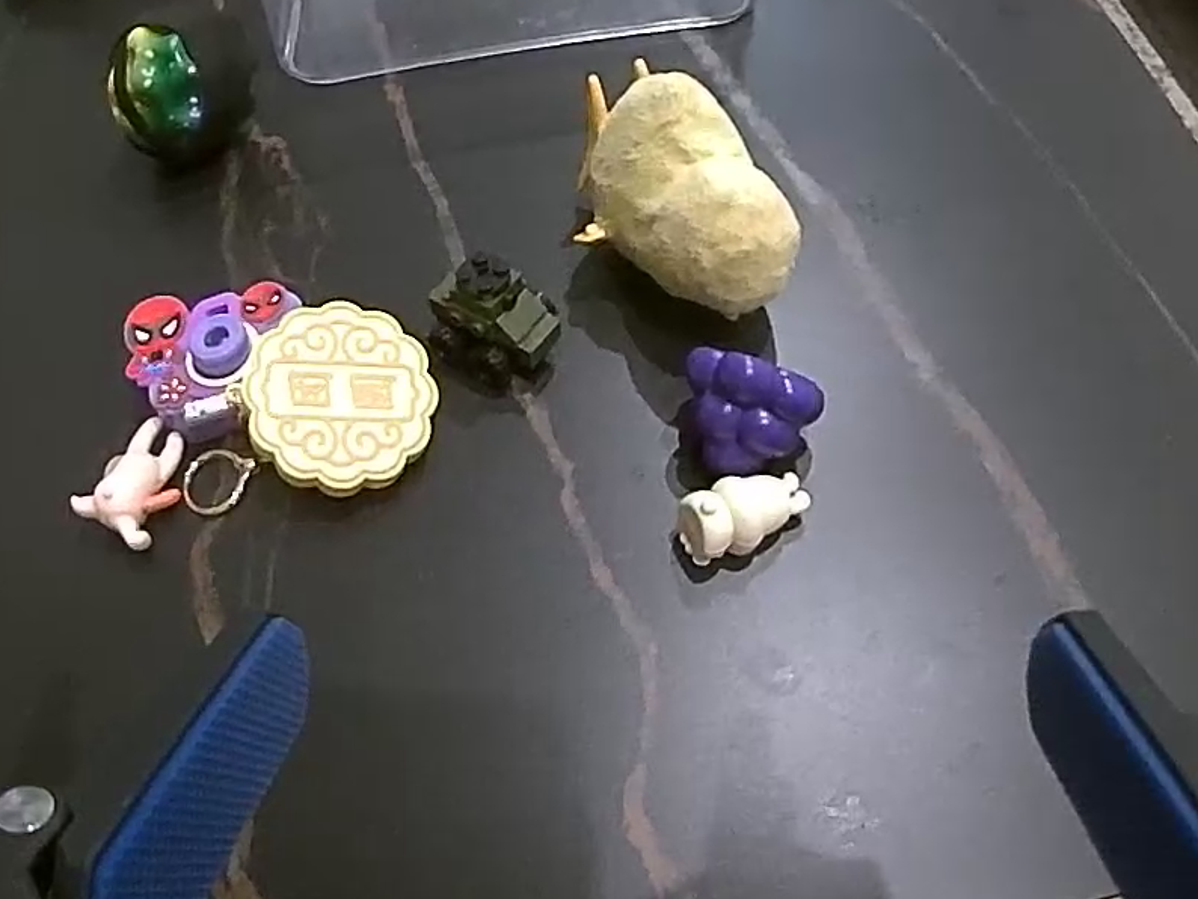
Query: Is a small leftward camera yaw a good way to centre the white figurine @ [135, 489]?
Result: yes
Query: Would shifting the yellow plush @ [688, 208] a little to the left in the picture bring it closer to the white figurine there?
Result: yes
